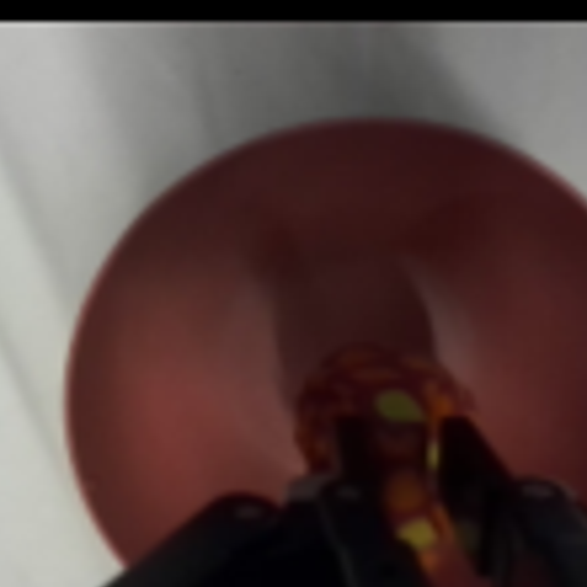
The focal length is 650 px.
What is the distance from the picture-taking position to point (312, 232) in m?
0.230

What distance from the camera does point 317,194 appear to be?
214mm

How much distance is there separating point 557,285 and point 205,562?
0.492 ft

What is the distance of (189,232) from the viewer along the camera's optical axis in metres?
0.204

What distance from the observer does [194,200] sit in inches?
7.49

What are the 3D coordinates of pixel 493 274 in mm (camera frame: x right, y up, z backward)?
(68, 6, -222)

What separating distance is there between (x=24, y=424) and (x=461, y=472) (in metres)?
0.183

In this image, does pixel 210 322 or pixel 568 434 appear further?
pixel 210 322

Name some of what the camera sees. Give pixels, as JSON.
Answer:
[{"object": "red ball", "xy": [381, 429]}]

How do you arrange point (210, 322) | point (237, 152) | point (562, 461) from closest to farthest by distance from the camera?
point (237, 152), point (562, 461), point (210, 322)

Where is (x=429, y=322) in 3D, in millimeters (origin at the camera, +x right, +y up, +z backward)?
(50, -11, -238)

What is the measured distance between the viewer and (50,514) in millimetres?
259

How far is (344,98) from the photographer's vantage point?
22.5 cm

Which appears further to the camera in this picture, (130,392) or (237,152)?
(130,392)

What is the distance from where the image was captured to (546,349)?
21.9cm

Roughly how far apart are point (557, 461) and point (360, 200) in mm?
112

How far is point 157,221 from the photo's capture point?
187 mm

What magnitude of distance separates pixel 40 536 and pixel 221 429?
0.094 meters
